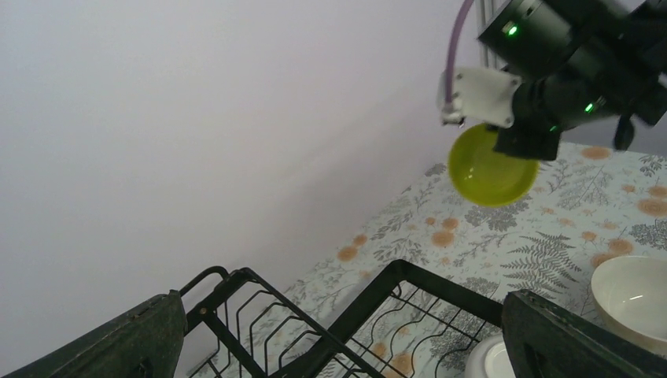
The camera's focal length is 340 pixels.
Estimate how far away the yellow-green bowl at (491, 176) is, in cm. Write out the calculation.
True size ≈ 10.2 cm
Edge pixels: (453, 146), (523, 195)
Size in pixels = √((523 - 453)² + (195 - 146)²) = 85 px
Distance = focal length · true size / size in pixels = 340 · 10.2 / 85 = 40.8 cm
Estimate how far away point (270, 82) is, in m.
0.498
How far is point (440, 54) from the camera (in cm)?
71.2
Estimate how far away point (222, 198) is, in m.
0.504
